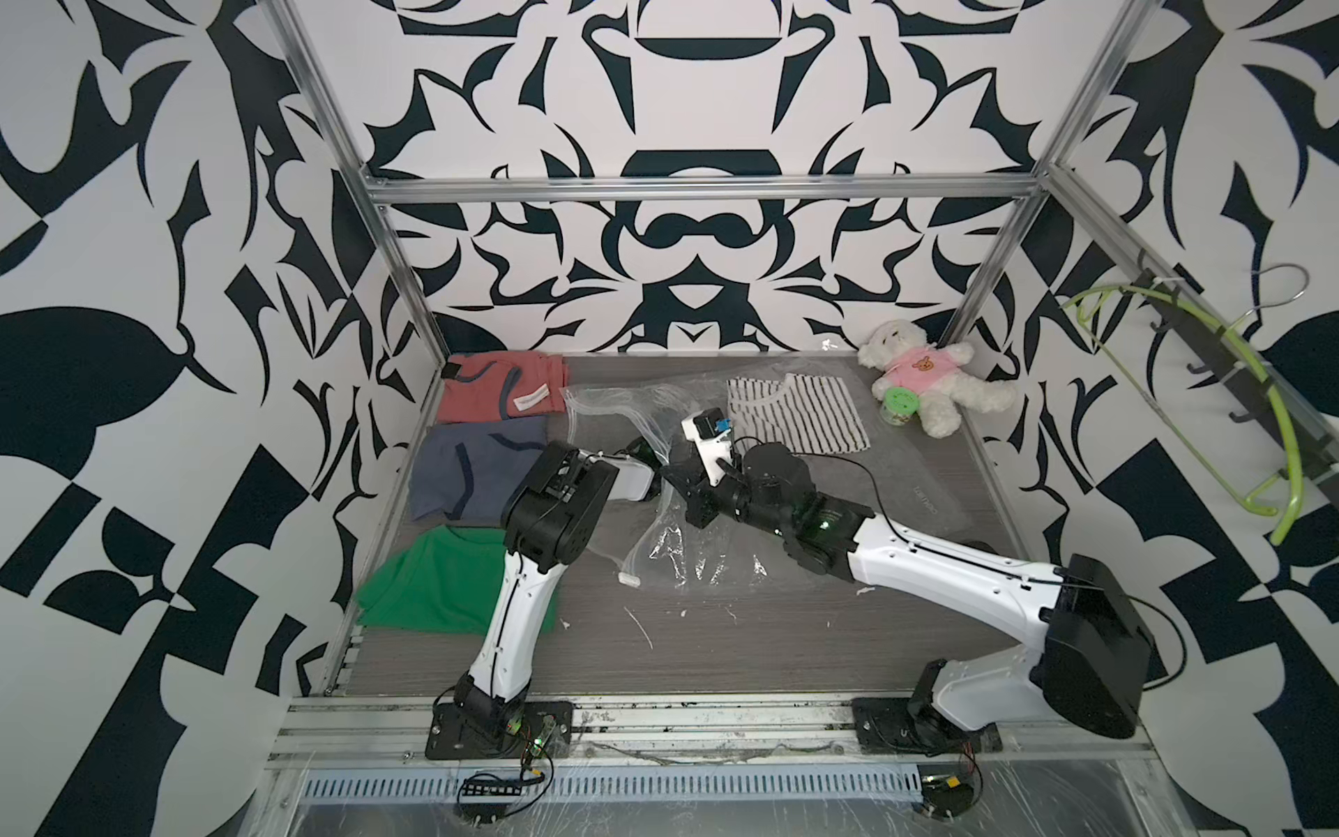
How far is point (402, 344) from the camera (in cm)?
110.3
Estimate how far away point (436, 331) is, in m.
1.19
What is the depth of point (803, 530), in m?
0.61
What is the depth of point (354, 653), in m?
0.84
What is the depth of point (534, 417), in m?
1.10
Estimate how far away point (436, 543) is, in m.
0.91
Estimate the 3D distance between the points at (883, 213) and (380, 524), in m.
1.13
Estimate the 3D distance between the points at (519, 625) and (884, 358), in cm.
91.0
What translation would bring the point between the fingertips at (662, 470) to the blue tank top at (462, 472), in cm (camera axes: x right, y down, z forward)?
-38.1, 3.3, 24.9
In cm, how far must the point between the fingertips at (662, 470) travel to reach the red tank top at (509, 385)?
51.2
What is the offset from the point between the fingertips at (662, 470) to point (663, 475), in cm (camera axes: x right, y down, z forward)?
0.2, 0.6, -0.5
